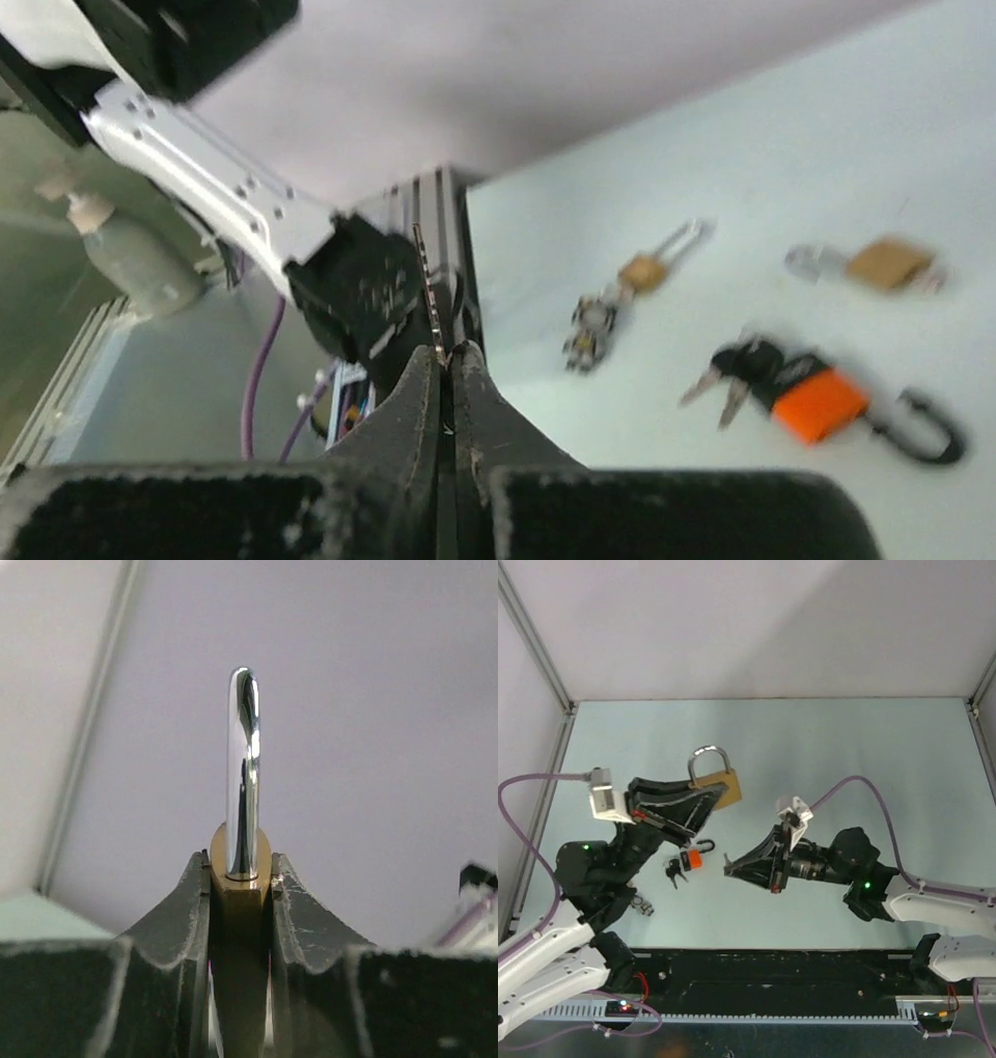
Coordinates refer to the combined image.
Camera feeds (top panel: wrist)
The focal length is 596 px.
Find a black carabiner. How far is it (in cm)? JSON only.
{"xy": [930, 429], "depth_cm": 30.7}
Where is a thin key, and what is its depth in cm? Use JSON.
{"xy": [425, 288], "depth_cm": 43.7}
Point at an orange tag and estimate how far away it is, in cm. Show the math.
Pixel: (815, 400)
Endpoints: (787, 428), (853, 384)
Size in the image = √((853 − 787)² + (428 − 384)²) = 79 px
Actual size ≈ 4.3 cm
Distance from the camera = focal length × actual size ÷ size in the image = 596 × 4.3 ÷ 79 = 32.4 cm
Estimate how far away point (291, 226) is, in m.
0.394
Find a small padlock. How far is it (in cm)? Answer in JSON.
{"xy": [640, 273], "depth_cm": 45.6}
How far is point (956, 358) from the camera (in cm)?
32.7
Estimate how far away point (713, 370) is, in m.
0.381
